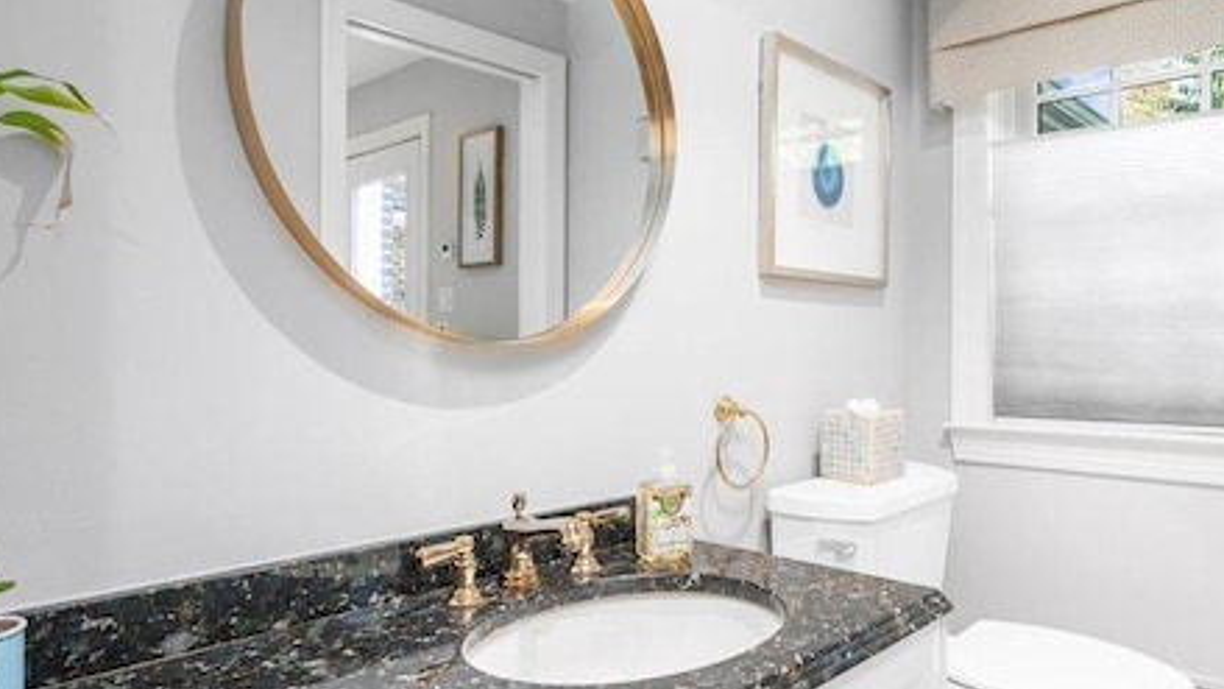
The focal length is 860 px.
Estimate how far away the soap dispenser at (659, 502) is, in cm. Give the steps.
Edges: (663, 449), (663, 570)
Physical size ≈ 19.8 cm
Apparent size = 570 − 449 = 121 px
Distance from the camera = focal length × physical size / apparent size = 860 × 19.8 / 121 = 140.7 cm
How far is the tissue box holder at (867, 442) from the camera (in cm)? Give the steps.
Edges: (819, 442), (905, 442)
Physical size ≈ 19.7 cm
Apparent size = 905 − 819 = 86 px
Distance from the camera = focal length × physical size / apparent size = 860 × 19.7 / 86 = 197.0 cm
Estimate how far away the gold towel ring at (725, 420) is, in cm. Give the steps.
Edges: (732, 396), (733, 488)
Physical size ≈ 19.1 cm
Apparent size = √((733 − 732)² + (488 − 396)²) = 92 px
Distance from the camera = focal length × physical size / apparent size = 860 × 19.1 / 92 = 178.5 cm
